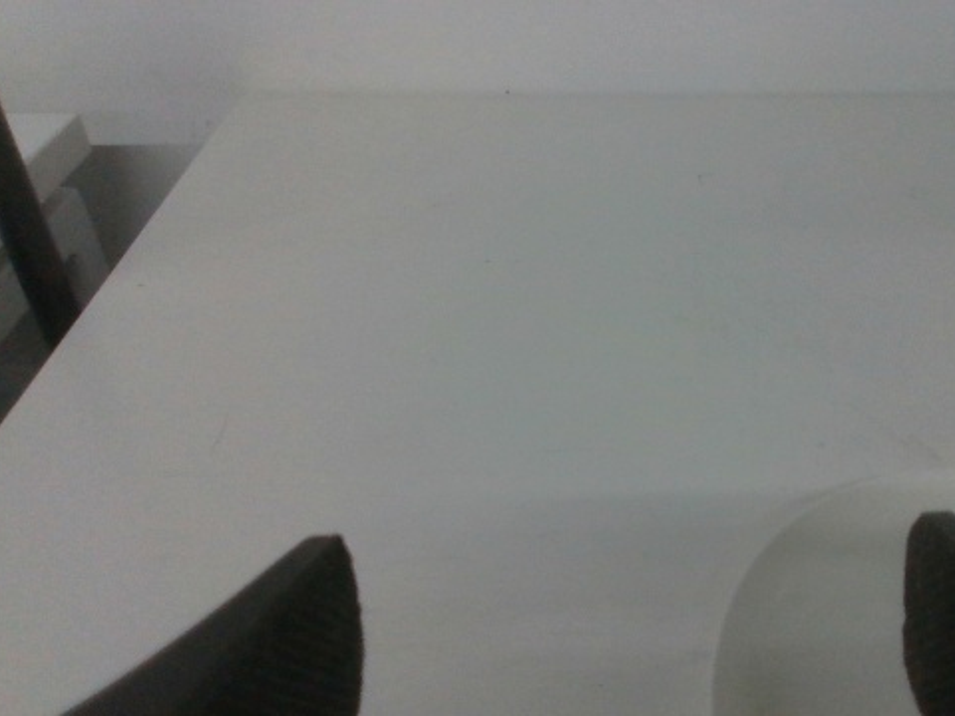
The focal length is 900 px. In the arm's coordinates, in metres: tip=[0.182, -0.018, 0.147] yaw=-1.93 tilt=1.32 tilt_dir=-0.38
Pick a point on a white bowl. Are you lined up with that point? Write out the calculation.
White bowl: at (848, 577)
Where the gripper would land if it went straight down: below the picture
Gap right in the picture: about 0.077 m
Gap up in the picture: about 0.113 m
Picture right, in the arm's axes = (cos(yaw), sin(yaw)) = (cos(-1.93), sin(-1.93)) = (-0.352, -0.936)
Picture up, in the arm's axes = (-sin(yaw), cos(yaw)) = (0.936, -0.352)
Move = gap right * picture right + gap up * picture up = 0.077 * (-0.352, -0.936) + 0.113 * (0.936, -0.352) = (0.079, -0.112) m
Goal = tip + move = (0.182, -0.018) + (0.079, -0.112) = (0.261, -0.130) m
Distance to move = sqrt(0.079^2 + (-0.112)^2) = 0.137 m
Lined up (within 0.02 m)? 0.137 >= 0.02, so no
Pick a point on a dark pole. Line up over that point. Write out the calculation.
Dark pole: at (14, 199)
Where the gripper would land if it went straight down: below the picture
Gap right in the picture: about -0.246 m
Gap up in the picture: about 0.266 m
Picture right, in the arm's axes = (cos(yaw), sin(yaw)) = (cos(-1.93), sin(-1.93)) = (-0.352, -0.936)
Picture up, in the arm's axes = (-sin(yaw), cos(yaw)) = (0.936, -0.352)
Move = gap right * picture right + gap up * picture up = -0.246 * (-0.352, -0.936) + 0.266 * (0.936, -0.352) = (0.336, 0.137) m
Goal = tip + move = (0.182, -0.018) + (0.336, 0.137) = (0.518, 0.119) m
Distance to move = sqrt(0.336^2 + 0.137^2) = 0.363 m
Lined up already (within 0.02 m)? 0.363 >= 0.02, so no
